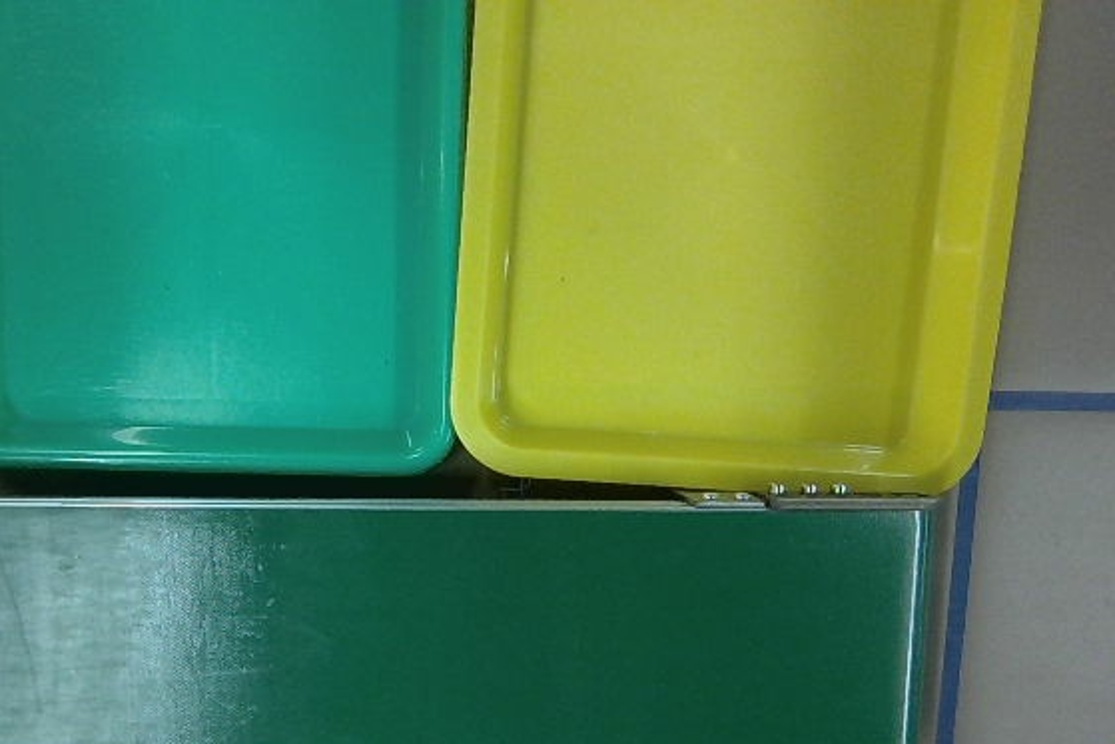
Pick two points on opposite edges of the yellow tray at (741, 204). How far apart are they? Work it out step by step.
Actual size ≈ 26.0 cm
Opposite edges: (464, 222), (1005, 251)
Size in the image = √((1005 - 464)² + (251 - 222)²) = 542 px
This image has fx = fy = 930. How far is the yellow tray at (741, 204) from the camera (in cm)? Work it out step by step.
Depth = focal length · actual size / size in the image = 930 · 26.0 / 542 = 44.6 cm
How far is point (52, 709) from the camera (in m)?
0.426
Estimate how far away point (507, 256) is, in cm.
46.3
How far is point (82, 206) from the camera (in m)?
0.460
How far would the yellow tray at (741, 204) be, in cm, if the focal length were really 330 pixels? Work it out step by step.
Depth = focal length · actual size / size in the image = 330 · 26.0 / 542 = 15.8 cm
